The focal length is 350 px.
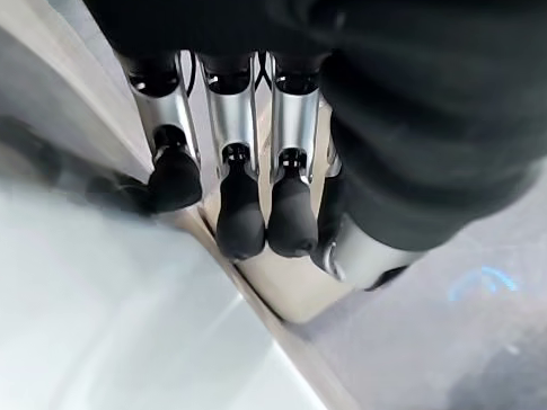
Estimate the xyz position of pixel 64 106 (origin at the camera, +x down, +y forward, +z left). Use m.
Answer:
(-0.036, 0.134, 0.077)

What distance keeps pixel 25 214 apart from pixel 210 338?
0.210 ft

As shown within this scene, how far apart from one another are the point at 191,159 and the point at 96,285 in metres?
0.073

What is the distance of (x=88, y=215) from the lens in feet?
0.283

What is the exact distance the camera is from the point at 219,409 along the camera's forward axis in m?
0.093

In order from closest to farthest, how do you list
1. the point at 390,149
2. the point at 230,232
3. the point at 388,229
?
1. the point at 390,149
2. the point at 388,229
3. the point at 230,232

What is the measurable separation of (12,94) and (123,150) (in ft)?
0.170

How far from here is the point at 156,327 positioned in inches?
3.51

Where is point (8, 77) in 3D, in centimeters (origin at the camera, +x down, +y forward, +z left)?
(-3.9, 11.2, 8.2)

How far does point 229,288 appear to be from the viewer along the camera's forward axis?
5.57 inches

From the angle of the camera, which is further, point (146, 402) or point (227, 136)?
point (227, 136)

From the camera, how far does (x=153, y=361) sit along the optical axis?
0.082 metres

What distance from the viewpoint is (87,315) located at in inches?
2.51

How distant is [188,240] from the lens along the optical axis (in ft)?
0.472

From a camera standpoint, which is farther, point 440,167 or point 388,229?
point 388,229

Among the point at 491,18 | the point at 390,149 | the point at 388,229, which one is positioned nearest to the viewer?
the point at 491,18

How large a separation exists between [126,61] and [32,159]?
1.38 inches

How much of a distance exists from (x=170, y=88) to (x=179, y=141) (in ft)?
0.064

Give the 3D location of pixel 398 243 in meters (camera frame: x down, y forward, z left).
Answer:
(0.011, 0.097, -0.035)

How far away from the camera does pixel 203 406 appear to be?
8.8cm

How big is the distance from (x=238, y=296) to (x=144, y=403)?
0.233 ft

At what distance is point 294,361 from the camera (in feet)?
0.475

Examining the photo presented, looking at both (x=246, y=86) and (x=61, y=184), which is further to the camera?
(x=246, y=86)
